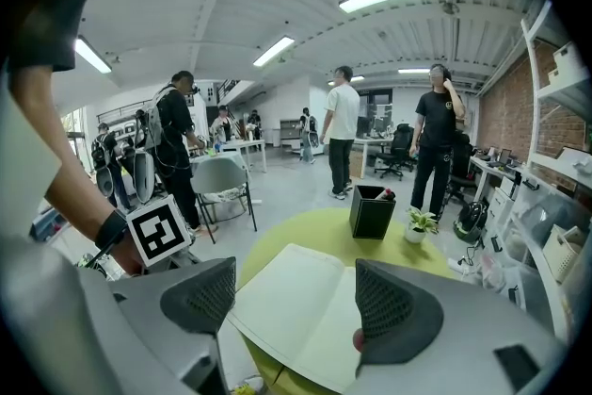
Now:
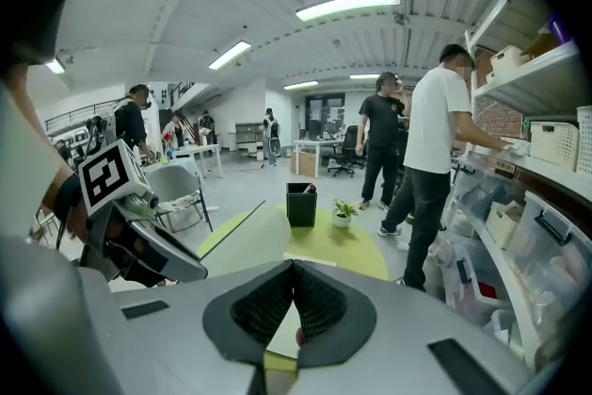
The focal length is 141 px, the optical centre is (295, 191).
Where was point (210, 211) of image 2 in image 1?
[254, 204]
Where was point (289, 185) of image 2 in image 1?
[359, 188]
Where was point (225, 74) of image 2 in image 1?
[269, 71]
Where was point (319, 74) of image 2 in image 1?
[365, 68]
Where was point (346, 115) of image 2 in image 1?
[394, 112]
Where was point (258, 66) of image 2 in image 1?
[302, 62]
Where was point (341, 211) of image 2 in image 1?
[419, 225]
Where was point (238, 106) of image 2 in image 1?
[282, 103]
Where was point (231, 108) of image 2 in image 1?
[275, 105]
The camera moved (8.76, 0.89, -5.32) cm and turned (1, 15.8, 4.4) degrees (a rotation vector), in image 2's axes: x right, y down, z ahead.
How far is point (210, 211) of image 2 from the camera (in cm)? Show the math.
In image 1: (254, 204)
Lens distortion: too large to triangulate
Depth ≈ 179.5 cm
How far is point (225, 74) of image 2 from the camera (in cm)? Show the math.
In image 1: (269, 71)
Lens distortion: too large to triangulate
Depth ≈ 326.6 cm
